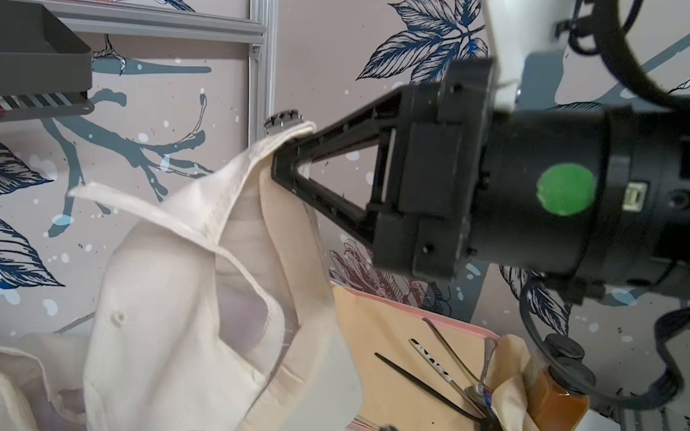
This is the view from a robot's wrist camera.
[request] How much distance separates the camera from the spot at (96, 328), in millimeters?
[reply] 145mm
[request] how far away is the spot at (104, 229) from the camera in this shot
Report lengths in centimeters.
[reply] 55.4cm
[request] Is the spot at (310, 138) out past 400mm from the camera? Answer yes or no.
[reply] No
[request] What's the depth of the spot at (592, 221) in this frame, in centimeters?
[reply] 12.4cm
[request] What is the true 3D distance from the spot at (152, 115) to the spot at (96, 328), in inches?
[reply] 21.4in
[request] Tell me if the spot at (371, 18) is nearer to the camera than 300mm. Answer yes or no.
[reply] No
